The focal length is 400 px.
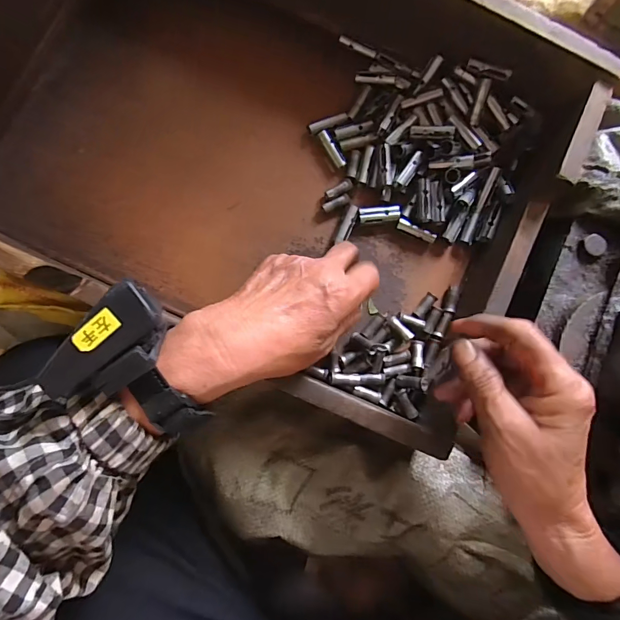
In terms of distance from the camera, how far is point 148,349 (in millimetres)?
220

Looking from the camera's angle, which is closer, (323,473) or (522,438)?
(522,438)

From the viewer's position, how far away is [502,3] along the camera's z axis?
0.299 metres

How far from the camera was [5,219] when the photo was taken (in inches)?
13.46

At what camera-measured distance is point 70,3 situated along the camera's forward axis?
0.334 meters

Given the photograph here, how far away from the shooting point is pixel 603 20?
407 mm

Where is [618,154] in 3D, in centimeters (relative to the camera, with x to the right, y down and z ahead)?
(26.6, -13.4, 34.5)

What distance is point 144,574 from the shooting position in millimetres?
342

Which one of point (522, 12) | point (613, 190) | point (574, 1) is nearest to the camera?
point (522, 12)

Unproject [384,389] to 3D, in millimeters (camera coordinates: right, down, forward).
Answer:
(66, 70, 350)

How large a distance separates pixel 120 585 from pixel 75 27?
48.0 cm

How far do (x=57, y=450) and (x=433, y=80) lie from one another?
403 millimetres

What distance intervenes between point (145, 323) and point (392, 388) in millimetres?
216

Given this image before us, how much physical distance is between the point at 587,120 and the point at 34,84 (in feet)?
1.503

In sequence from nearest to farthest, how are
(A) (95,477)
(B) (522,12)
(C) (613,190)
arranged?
(A) (95,477) < (B) (522,12) < (C) (613,190)

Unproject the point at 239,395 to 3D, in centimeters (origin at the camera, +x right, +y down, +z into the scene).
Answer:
(-6.3, 7.6, 35.2)

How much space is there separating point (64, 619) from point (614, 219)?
1.746ft

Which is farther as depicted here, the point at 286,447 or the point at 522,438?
the point at 286,447

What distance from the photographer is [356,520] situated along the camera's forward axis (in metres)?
0.344

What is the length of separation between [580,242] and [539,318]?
0.076m

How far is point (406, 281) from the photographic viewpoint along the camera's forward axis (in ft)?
1.202

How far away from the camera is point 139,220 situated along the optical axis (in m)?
0.358
